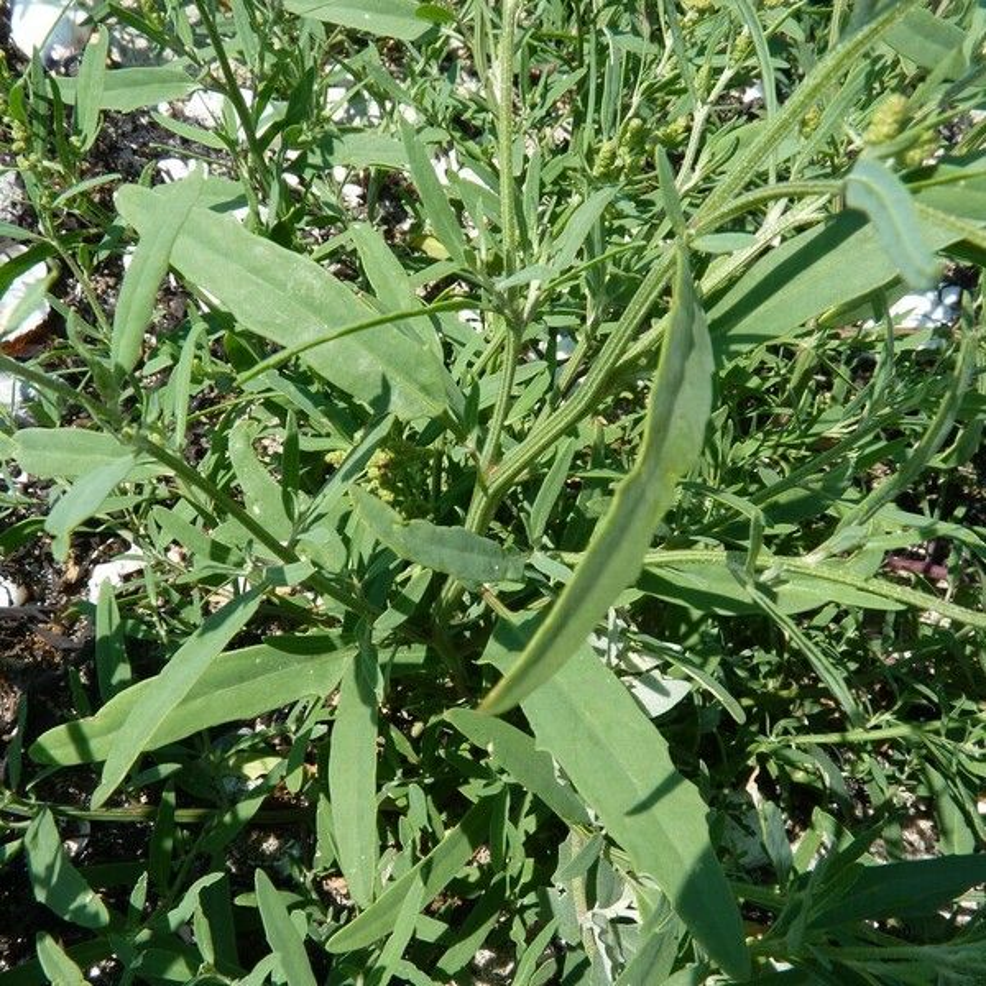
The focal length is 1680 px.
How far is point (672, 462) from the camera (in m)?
0.312
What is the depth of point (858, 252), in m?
0.441
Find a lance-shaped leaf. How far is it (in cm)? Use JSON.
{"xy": [631, 498], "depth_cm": 30.6}
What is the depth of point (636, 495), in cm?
30.7
